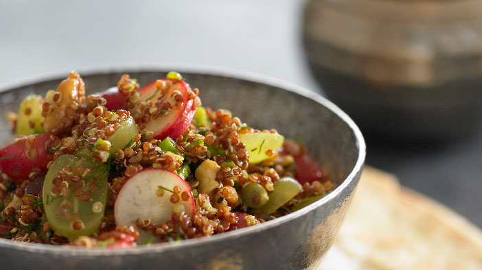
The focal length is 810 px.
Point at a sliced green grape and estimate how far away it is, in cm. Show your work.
Pixel: (75, 194)
Endpoints: (70, 238), (81, 150)
Span in the image = √((81 − 70)² + (238 − 150)²) = 89 px
Actual span ≈ 2.4 cm
Distance from the camera = focal length × actual span ÷ span in the image = 810 × 2.4 ÷ 89 = 21.8 cm
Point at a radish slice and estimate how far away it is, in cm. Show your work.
Pixel: (149, 199)
Endpoints: (114, 214), (187, 183)
Span in the image = √((187 − 114)² + (214 − 183)²) = 79 px
Actual span ≈ 2.2 cm
Distance from the camera = focal length × actual span ÷ span in the image = 810 × 2.2 ÷ 79 = 22.6 cm
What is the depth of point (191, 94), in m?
0.25
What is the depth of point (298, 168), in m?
0.29
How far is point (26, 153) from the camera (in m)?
0.25
